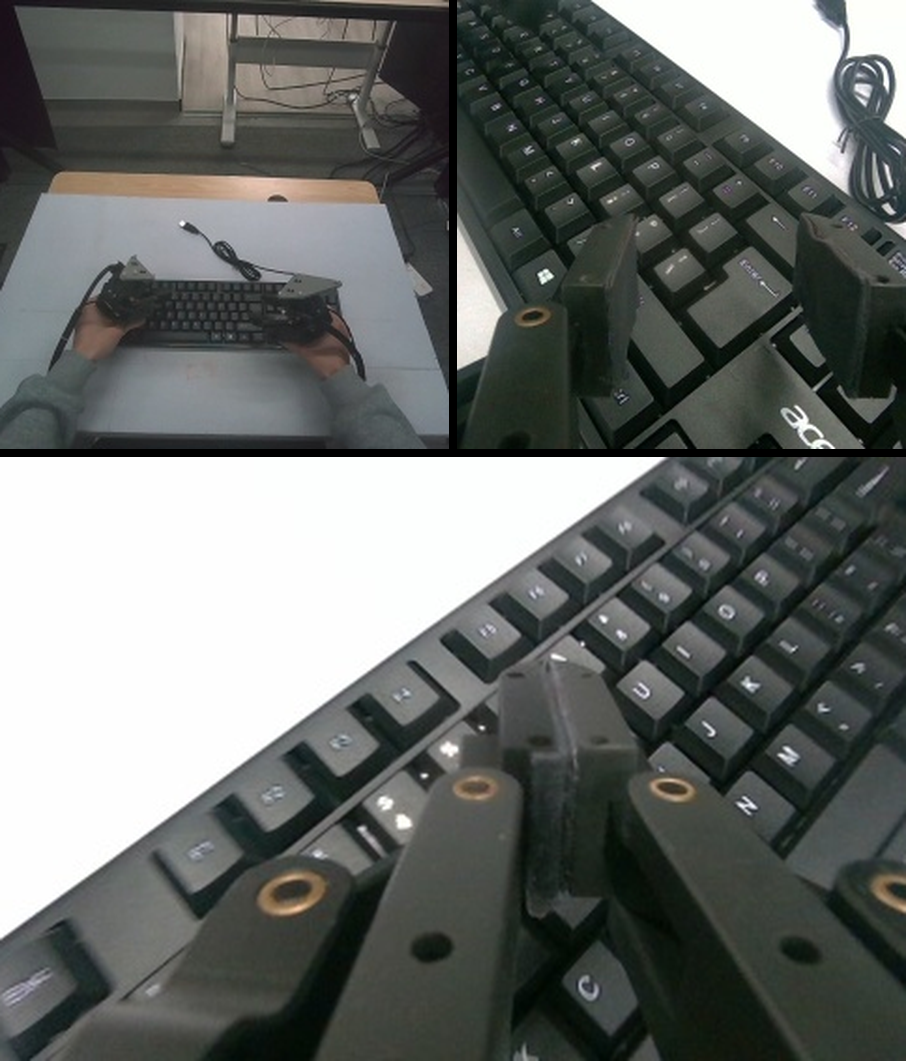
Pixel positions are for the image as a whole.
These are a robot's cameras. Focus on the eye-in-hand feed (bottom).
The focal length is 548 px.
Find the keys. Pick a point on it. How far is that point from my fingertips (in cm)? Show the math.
Where the fingertips would meet: pixel (531, 734), depth ≈ 10.8 cm
Keys: pixel (675, 633), depth ≈ 14.7 cm
Ahead = object depth - fingertip depth = 14.7 - 10.8 = 3.9 cm
Right of the fingertips ≈ 4.1 cm
Down from the fingertips ≈ -2.9 cm
Total distance = sqrt(ahead^2 + right^2 + down^2) = sqrt(3.9^2 + 4.1^2 + (-2.9)^2) = 6.4 cm
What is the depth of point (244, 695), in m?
0.157
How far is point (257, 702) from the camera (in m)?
0.156
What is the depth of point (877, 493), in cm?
17.7
